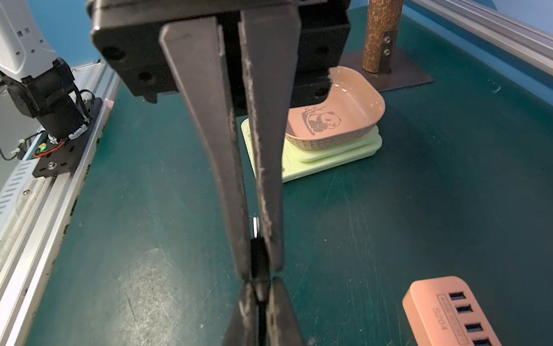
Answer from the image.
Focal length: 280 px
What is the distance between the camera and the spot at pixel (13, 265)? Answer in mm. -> 354
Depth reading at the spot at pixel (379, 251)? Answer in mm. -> 325
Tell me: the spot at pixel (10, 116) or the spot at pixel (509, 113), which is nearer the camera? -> spot at pixel (509, 113)
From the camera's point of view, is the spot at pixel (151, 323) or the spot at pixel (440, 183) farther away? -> spot at pixel (440, 183)
